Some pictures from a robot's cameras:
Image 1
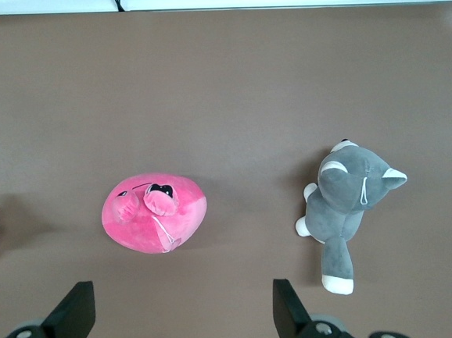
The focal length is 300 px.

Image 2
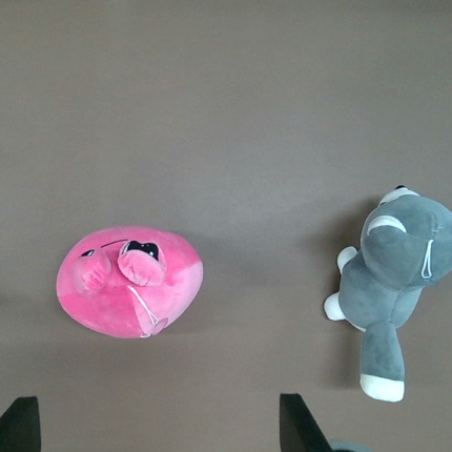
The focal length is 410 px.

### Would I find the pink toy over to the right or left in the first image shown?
Left

